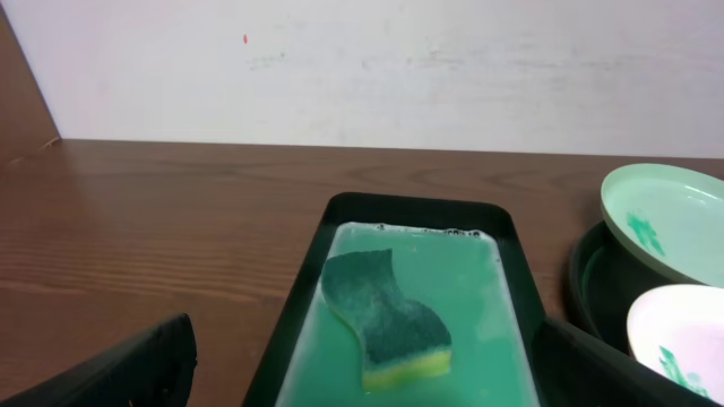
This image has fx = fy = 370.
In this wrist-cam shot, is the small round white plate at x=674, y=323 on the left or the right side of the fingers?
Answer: Right!
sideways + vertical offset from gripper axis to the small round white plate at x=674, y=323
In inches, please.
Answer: You'd move 9.7 inches right and 5.5 inches down.
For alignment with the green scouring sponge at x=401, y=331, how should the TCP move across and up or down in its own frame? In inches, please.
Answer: Shift 1.1 inches right and 5.7 inches down.
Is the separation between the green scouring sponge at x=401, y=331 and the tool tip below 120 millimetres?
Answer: no
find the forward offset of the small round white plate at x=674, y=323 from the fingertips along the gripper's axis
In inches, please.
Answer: 5.8 inches more.
